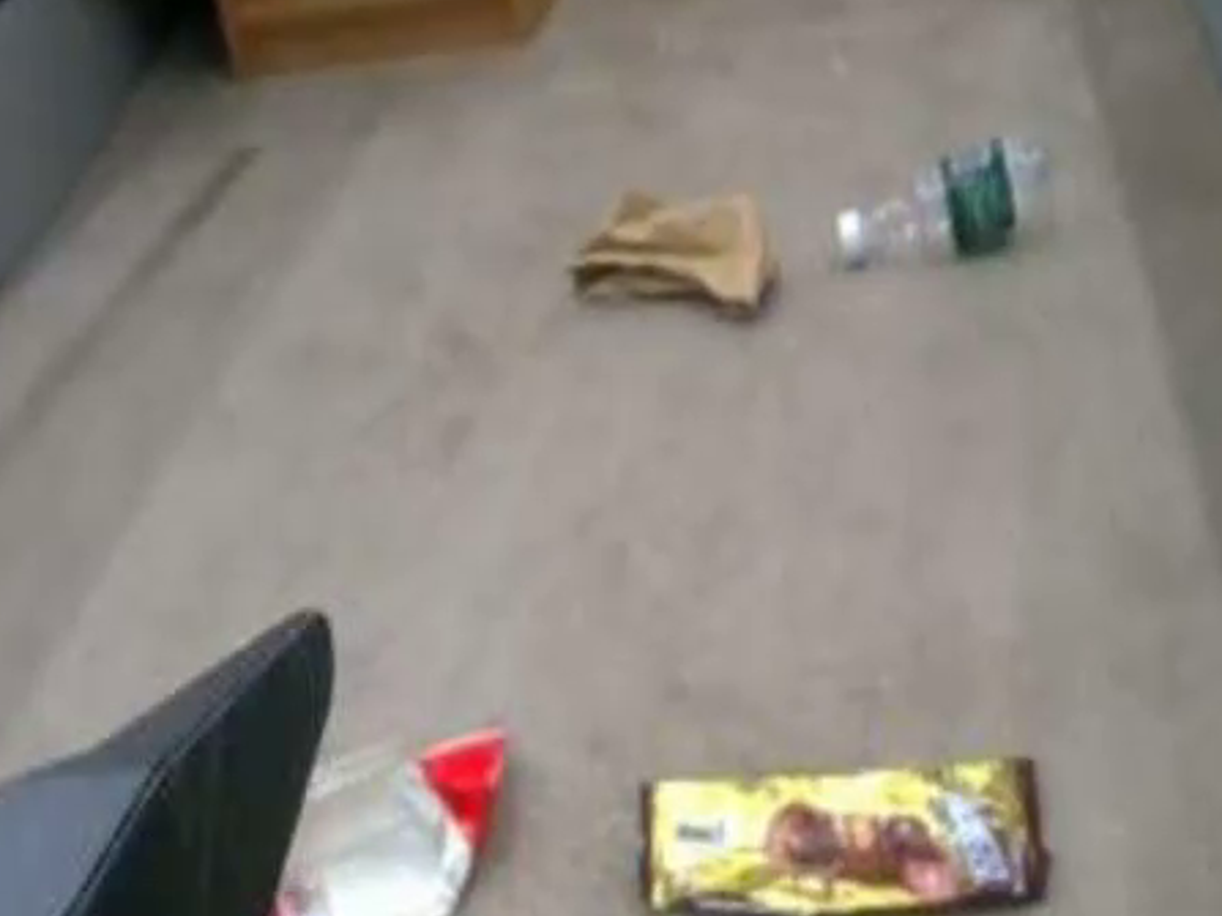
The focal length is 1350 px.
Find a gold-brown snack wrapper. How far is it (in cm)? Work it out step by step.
Position in the image: (870, 840)
Endpoints: (642, 857), (1040, 831)
Size in pixels = √((1040 - 642)² + (857 - 831)²) = 399 px
True size ≈ 20.2 cm
Distance from the camera = focal length × true size / size in pixels = 1350 × 20.2 / 399 = 68.3 cm
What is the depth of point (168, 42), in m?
1.933
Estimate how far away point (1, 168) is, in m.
1.397
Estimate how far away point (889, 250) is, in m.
1.160
